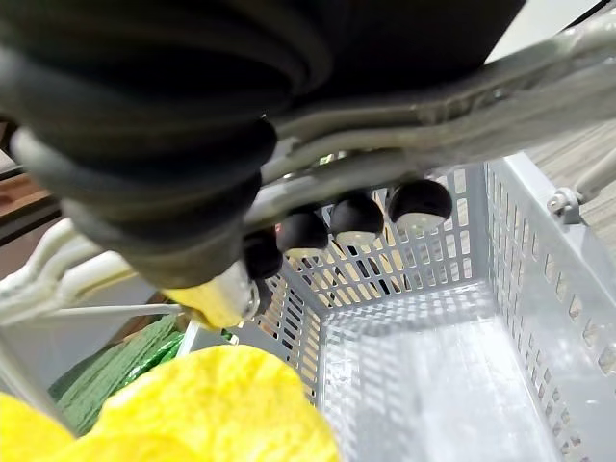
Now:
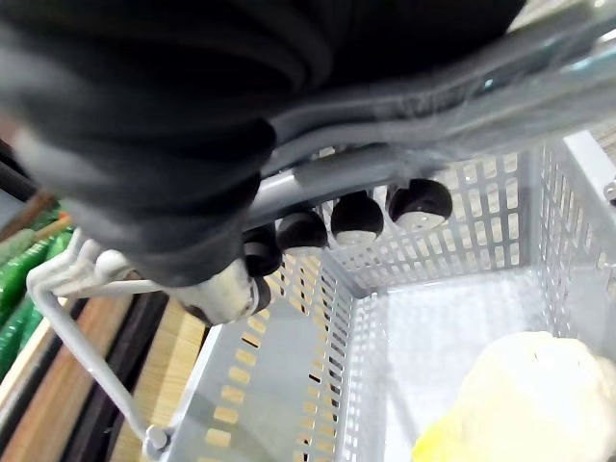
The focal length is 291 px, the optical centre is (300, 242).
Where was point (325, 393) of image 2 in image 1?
out of view
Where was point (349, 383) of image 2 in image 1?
out of view
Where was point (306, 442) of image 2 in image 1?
out of view
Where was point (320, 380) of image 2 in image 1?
out of view
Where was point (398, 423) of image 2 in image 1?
out of view
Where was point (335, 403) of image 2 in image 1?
out of view
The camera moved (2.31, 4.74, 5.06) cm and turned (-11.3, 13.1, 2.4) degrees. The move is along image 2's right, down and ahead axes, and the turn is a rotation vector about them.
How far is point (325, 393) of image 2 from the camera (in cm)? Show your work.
Match in image 1: out of view, so can't triangulate
Depth ≈ 32.5 cm
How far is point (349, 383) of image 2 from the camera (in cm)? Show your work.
Match in image 1: out of view, so can't triangulate
Depth ≈ 34.3 cm
